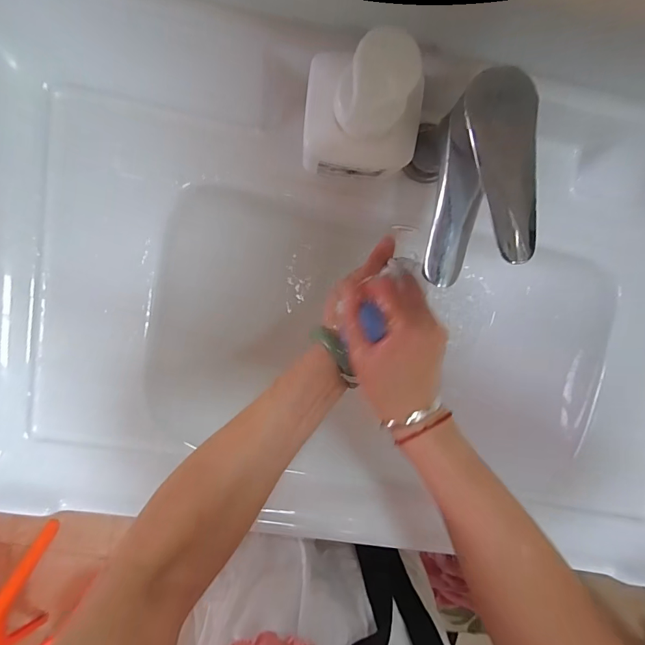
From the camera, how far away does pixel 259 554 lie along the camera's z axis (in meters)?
0.462

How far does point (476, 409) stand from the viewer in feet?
1.757

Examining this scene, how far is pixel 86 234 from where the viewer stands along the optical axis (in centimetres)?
40.6

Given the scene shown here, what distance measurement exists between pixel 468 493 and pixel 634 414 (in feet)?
1.048

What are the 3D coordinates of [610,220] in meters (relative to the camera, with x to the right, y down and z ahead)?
(0.317, -0.113, 0.451)

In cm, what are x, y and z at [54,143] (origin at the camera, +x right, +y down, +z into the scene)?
(-24.5, -16.3, 37.3)

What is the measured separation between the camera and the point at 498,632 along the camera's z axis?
0.275m

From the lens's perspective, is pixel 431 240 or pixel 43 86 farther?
pixel 43 86

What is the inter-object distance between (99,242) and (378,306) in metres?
0.295

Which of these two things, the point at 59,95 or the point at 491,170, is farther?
the point at 59,95

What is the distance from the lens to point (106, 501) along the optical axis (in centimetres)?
42.0

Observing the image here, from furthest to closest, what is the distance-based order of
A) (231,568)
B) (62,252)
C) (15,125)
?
1. (231,568)
2. (62,252)
3. (15,125)

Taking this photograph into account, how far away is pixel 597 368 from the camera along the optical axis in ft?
1.511

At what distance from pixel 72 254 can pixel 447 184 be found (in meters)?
0.355

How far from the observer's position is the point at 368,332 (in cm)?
31.3

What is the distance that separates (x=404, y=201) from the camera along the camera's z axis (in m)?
0.410

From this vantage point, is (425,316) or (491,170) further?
(425,316)

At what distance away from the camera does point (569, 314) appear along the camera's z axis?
1.550 feet

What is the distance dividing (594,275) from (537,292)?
0.198 feet

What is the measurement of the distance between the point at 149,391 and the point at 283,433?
178mm

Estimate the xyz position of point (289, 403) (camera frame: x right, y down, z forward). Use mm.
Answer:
(-27, 66, 333)

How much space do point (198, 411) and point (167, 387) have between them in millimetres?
47

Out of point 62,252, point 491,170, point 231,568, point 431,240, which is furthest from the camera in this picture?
point 231,568
